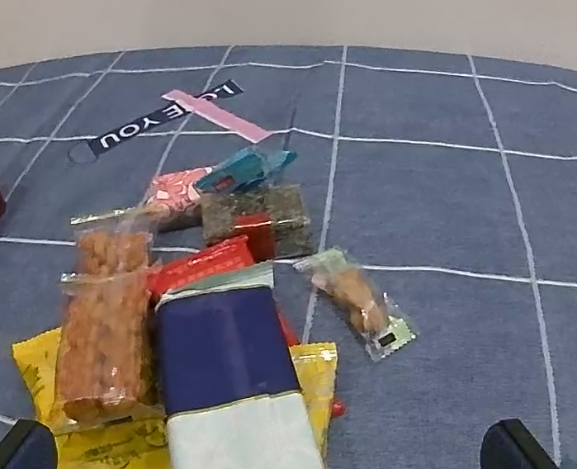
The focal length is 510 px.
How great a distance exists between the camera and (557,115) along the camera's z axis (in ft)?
1.282

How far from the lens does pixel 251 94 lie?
43.2 cm

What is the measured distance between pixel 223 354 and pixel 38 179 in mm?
260

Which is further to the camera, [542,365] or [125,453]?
[542,365]

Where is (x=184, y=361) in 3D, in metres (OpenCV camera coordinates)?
(-0.042, 0.052, 0.200)

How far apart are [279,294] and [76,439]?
5.10 inches

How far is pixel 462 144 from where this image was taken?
0.362 metres

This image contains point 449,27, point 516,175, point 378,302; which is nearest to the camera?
point 378,302

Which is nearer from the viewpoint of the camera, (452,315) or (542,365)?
(542,365)

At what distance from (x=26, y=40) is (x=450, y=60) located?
19.47 inches

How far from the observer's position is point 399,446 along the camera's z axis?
205mm

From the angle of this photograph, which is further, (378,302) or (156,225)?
(156,225)

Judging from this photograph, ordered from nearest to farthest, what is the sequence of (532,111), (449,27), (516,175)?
(516,175), (532,111), (449,27)

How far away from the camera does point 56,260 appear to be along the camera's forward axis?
30.3 cm

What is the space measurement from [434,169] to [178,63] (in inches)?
11.54

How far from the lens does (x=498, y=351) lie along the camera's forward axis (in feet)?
0.774

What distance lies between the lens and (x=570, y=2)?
412 millimetres

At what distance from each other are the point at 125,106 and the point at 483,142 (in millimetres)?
310

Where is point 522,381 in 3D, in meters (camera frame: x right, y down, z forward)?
(0.115, 0.069, 0.222)

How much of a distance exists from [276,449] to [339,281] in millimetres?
109

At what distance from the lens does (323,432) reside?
19.3 cm

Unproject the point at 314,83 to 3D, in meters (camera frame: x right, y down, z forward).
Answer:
(0.023, -0.133, 0.435)

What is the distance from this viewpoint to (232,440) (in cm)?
17.2
